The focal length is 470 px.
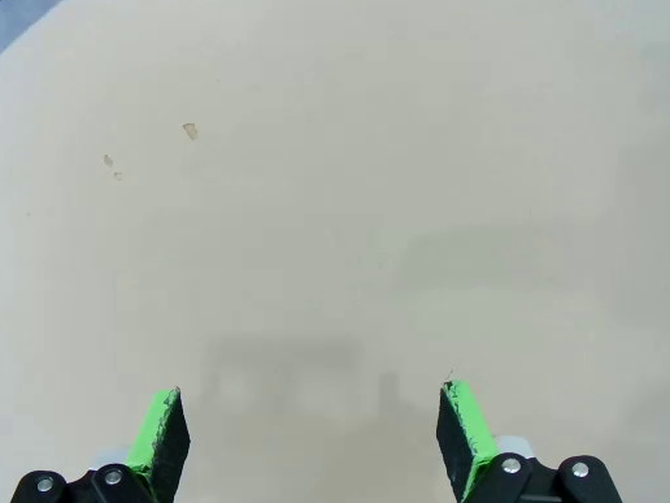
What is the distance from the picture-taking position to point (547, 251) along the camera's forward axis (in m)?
0.251

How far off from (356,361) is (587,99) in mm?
219

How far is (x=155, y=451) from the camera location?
0.330ft

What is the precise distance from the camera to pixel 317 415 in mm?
246

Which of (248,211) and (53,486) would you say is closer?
(53,486)

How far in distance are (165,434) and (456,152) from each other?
0.712 feet

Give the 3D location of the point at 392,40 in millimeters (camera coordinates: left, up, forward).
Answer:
(-37, 133, 275)

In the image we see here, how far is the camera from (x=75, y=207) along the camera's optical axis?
272mm

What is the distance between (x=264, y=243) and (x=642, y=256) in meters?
0.229

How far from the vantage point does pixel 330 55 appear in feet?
0.905

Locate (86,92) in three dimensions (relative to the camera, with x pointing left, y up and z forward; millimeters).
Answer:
(173, 113, 285)

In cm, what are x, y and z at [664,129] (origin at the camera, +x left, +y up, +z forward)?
(-22.2, 8.4, 25.5)

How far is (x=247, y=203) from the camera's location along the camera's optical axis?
26.5cm

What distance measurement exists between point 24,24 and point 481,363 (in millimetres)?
1686

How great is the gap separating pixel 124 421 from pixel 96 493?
193mm

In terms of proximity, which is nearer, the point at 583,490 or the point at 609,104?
the point at 583,490

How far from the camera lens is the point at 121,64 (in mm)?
286

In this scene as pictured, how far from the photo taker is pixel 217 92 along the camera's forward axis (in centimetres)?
27.7

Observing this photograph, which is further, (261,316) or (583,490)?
(261,316)

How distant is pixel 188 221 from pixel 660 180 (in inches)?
11.74

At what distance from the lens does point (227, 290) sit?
25.9 centimetres
